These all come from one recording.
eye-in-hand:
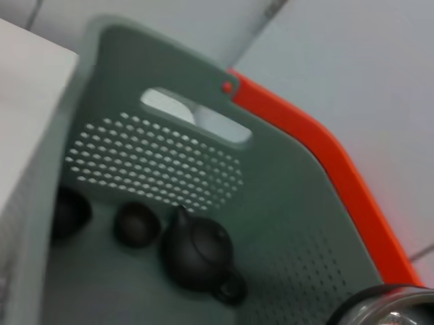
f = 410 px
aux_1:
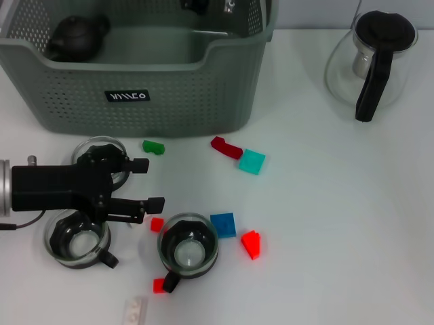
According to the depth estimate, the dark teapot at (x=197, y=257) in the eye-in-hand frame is 15.3 in from the camera.
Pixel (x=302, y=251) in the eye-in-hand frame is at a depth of 15.1 in.
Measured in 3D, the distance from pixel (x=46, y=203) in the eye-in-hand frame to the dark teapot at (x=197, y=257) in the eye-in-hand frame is 8.4 in.
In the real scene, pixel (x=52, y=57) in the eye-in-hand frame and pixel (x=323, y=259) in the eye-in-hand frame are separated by 16.0 in, point to point.
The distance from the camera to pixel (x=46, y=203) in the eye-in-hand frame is 7.6 in.
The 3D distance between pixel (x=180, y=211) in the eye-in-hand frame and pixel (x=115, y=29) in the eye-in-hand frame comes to 8.3 in.
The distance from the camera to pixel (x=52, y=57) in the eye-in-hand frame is 20.6 in.
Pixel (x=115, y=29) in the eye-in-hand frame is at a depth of 10.3 in.
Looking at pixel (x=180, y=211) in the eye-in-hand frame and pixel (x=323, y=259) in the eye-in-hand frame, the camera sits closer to pixel (x=323, y=259) in the eye-in-hand frame.
